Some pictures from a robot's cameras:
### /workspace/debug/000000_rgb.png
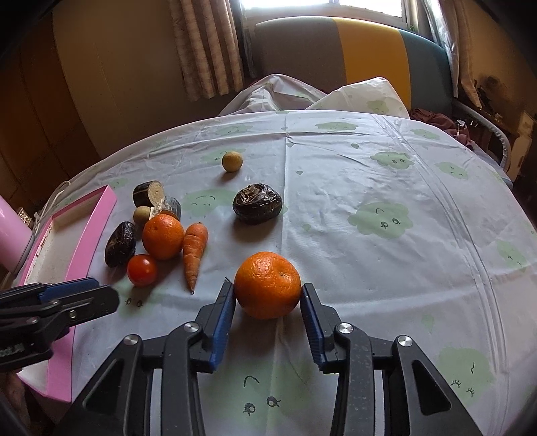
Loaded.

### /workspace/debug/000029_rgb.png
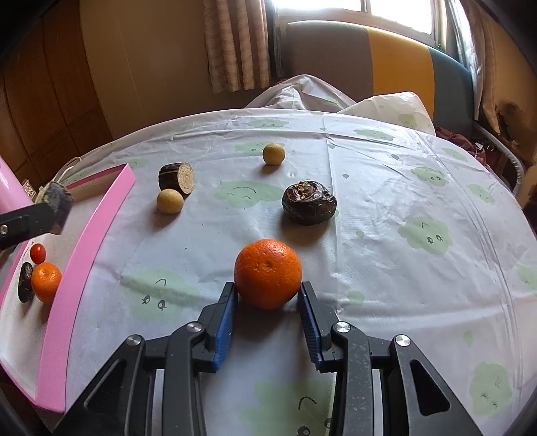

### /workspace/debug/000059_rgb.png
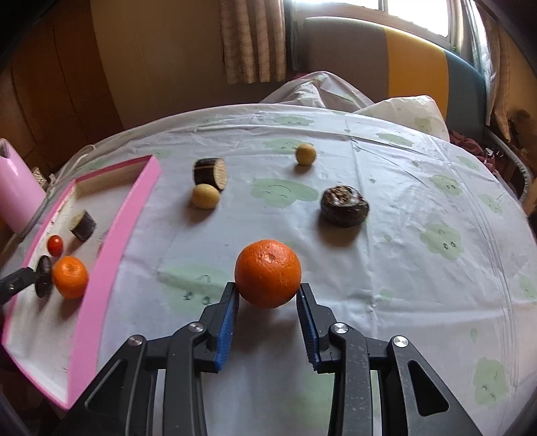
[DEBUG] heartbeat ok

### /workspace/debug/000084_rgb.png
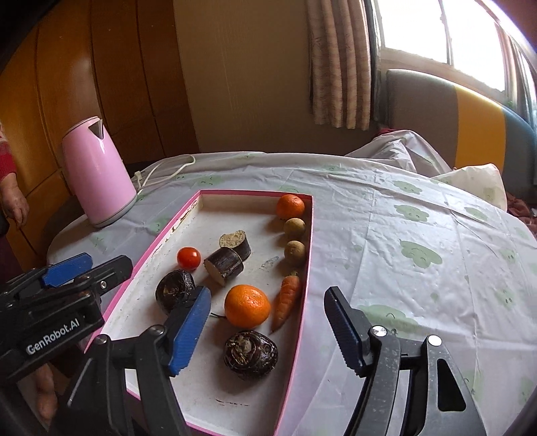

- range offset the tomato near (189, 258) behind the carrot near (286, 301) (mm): 40
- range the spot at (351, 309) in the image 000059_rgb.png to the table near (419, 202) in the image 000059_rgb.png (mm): 157
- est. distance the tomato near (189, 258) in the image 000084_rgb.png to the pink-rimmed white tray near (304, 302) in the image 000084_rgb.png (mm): 136
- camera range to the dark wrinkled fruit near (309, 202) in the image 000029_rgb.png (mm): 149
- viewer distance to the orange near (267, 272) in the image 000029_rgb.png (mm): 101
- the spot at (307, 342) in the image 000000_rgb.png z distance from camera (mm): 111
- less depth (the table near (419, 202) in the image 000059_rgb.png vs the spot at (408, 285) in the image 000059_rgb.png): spot at (408, 285) in the image 000059_rgb.png
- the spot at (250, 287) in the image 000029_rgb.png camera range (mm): 103
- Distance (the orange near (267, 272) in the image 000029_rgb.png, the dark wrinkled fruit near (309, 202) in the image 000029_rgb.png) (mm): 71
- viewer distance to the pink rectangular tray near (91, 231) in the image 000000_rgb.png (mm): 188
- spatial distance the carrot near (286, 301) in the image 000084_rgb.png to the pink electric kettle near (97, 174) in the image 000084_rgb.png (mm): 430
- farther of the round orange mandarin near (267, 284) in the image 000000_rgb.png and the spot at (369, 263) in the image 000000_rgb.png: spot at (369, 263) in the image 000000_rgb.png
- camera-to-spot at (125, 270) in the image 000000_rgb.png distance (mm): 167
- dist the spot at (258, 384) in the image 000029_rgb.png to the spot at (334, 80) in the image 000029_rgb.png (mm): 1031
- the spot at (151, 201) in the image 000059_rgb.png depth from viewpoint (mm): 216
